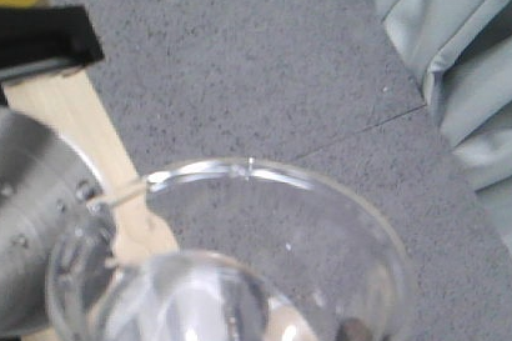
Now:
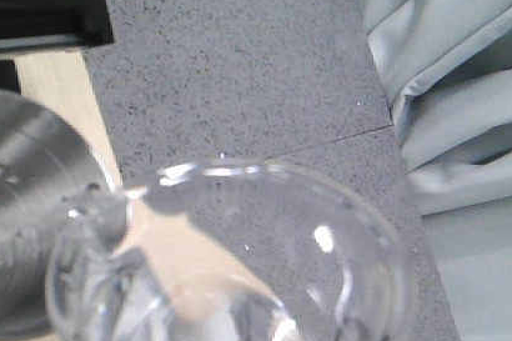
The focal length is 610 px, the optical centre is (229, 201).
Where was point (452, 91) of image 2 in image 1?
[481, 58]
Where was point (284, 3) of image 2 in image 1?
[289, 5]
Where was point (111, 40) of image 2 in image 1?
[102, 56]
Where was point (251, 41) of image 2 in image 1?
[262, 47]
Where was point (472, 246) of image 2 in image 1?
out of view
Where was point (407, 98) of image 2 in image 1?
[436, 74]
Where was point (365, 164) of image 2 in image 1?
[403, 148]
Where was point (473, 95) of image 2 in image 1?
[503, 57]
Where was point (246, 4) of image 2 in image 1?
[251, 12]
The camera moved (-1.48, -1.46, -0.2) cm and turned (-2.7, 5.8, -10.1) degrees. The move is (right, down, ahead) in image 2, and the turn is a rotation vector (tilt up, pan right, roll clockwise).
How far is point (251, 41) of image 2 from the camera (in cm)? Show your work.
Match in image 1: (262, 47)
Lens distortion: small
Corrected for the turn = (262, 47) rotated by (2.7, -5.8, 10.1) degrees = (230, 19)
Disparity in y = 19 - 41 = -22 px
Pixels from centre = 19 - 201 = -182 px
Depth = (focal length · move down - pixels from centre · move ahead) / disparity = (610 · (-1.46) - (-182) · (-0.2)) / (-22) = (-890.6 - 36.4) / (-22) = -927 / (-22) = 42.1 cm
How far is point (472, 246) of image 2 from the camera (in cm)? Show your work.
Match in image 1: out of view, so can't triangulate
Depth ≈ 55.7 cm
